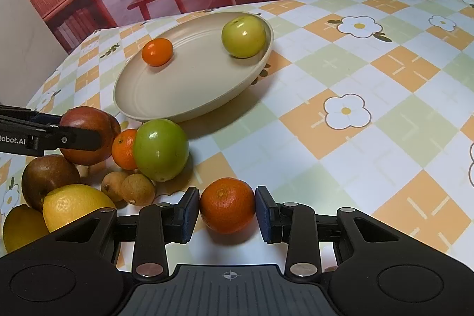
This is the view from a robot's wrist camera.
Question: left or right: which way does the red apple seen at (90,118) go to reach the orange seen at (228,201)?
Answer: Right.

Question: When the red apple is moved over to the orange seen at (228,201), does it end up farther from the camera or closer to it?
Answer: Closer.

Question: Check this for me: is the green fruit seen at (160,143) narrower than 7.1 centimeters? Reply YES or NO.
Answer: YES.

